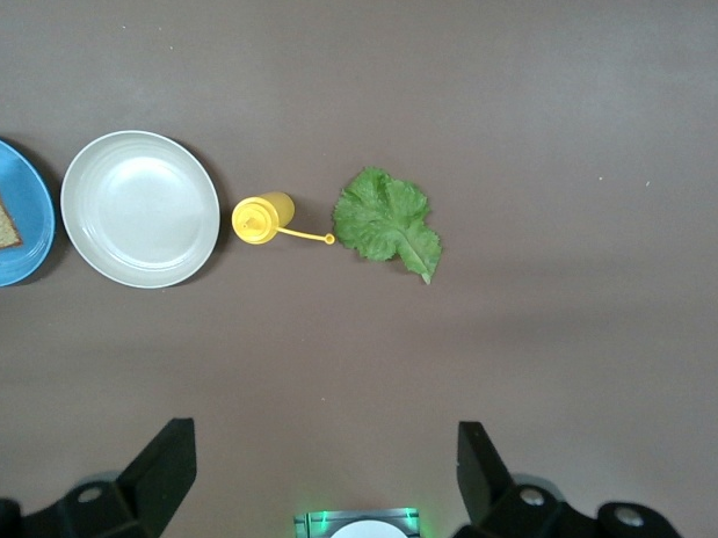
How far is pixel column 451, row 201 from me, looking through this camera? (in metres) Tell me briefly.
Close to 0.591 m.
Can you tell if pixel column 284, row 130 is more than 1 m away from the camera? Return a boolean.
false
In three-dimensional space, how far apart are pixel column 58, row 362 and pixel column 284, row 130? (in metres) Tell me briefly.
Estimated: 0.460 m.
Find the depth of pixel column 488, row 286. (in metres) Tell me briefly.
The depth is 0.620 m.
